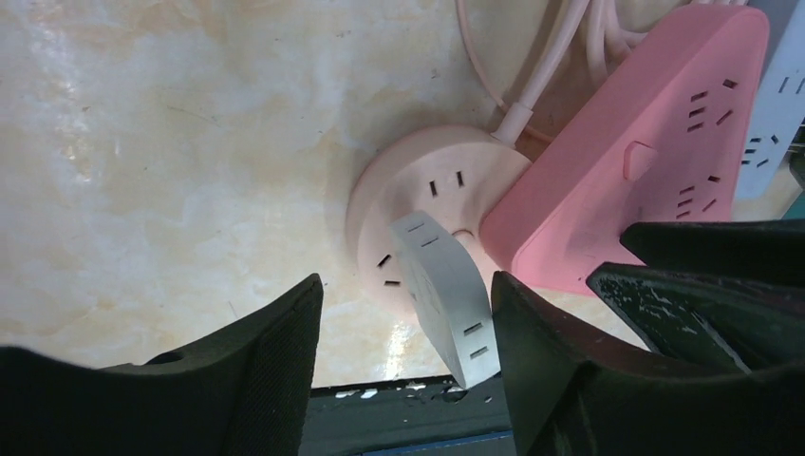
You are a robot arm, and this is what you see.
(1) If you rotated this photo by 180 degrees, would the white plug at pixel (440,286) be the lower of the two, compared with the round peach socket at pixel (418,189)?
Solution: no
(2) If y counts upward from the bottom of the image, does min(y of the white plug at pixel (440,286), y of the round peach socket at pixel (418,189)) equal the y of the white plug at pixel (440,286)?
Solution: yes
